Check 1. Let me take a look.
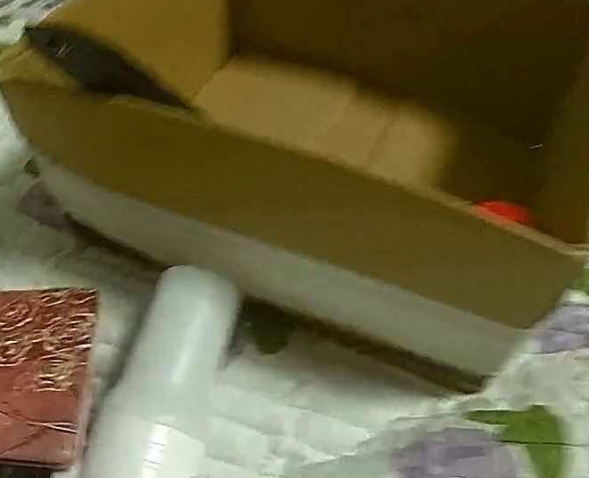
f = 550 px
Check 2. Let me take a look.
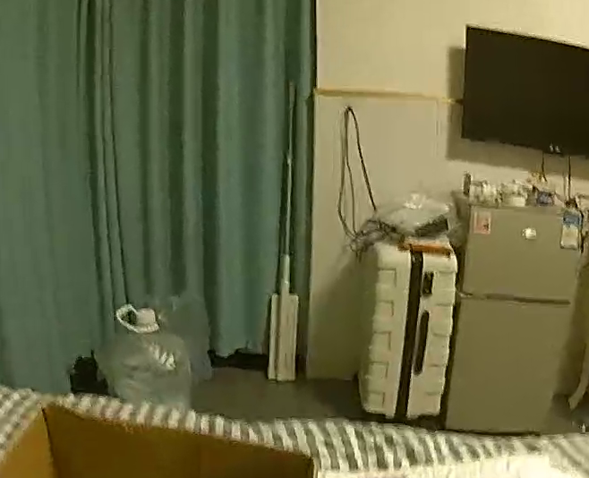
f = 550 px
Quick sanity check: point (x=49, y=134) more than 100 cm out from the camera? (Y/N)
Y.

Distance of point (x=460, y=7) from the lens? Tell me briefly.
About 197.1 cm from the camera.

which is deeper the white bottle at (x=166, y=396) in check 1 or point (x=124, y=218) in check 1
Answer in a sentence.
My answer is point (x=124, y=218) in check 1.

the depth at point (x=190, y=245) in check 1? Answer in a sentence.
I'd estimate 20.9 cm.

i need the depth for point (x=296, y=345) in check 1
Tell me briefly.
Close to 22.8 cm.

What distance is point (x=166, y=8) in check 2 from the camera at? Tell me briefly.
Estimated at 215.4 cm.

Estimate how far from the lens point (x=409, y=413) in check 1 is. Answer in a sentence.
It's about 21.4 cm away.

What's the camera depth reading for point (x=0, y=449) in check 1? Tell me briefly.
Somewhere near 15.1 cm.

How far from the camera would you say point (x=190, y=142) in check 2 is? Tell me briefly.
221.8 cm or so.

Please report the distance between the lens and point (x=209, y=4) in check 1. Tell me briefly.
Roughly 30.9 cm.

